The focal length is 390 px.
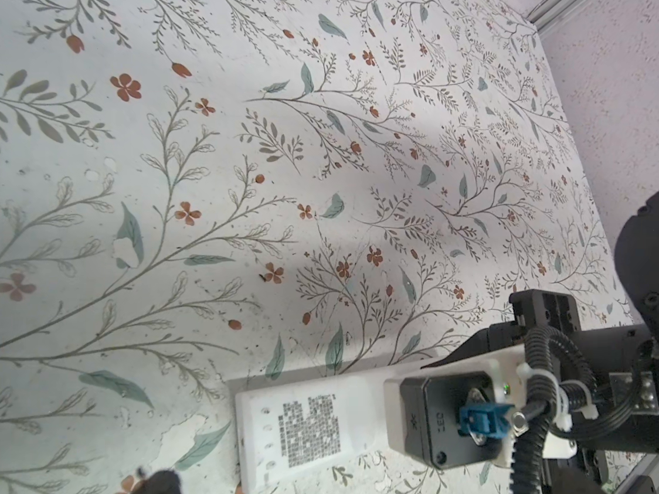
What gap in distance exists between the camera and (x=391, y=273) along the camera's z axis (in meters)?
0.327

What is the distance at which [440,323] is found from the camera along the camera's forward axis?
341 millimetres

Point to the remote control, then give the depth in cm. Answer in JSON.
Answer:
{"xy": [306, 430], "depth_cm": 22.5}

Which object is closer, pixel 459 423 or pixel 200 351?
pixel 459 423

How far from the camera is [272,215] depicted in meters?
0.282

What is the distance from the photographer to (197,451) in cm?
21.1

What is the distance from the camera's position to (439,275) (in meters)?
0.361

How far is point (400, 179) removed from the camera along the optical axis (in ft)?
1.223

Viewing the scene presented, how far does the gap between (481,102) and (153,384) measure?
19.30 inches

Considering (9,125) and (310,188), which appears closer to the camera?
(9,125)

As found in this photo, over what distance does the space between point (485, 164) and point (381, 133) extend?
0.172 m

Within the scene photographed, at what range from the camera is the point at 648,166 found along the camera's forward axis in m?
0.632

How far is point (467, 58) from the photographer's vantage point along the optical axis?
0.530 m

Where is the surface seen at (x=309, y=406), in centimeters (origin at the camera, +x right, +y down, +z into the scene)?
(-1.1, 8.8, 23.0)

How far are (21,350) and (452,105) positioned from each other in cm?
44.8

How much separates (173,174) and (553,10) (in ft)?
2.690

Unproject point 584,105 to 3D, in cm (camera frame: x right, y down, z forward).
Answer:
(49.1, -25.4, 71.8)

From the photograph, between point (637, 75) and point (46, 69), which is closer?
point (46, 69)
